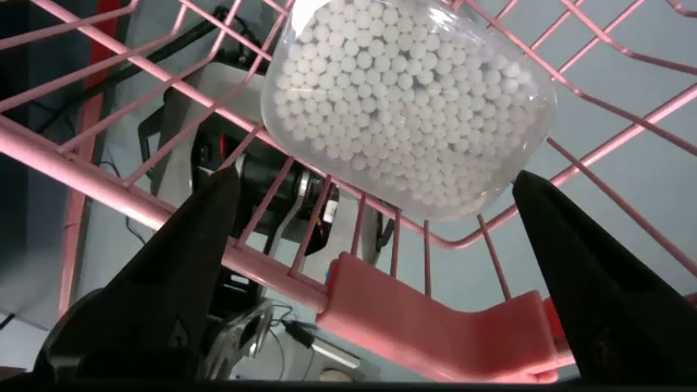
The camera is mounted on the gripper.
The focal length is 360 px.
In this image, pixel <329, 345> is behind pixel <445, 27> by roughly 1.484 m.
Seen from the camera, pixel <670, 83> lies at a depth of 0.698 m.
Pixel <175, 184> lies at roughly 0.834 m from the camera.
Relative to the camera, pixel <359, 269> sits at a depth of 0.142 m.
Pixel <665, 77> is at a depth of 0.696 m.
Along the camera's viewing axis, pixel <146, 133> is 0.825 m out.
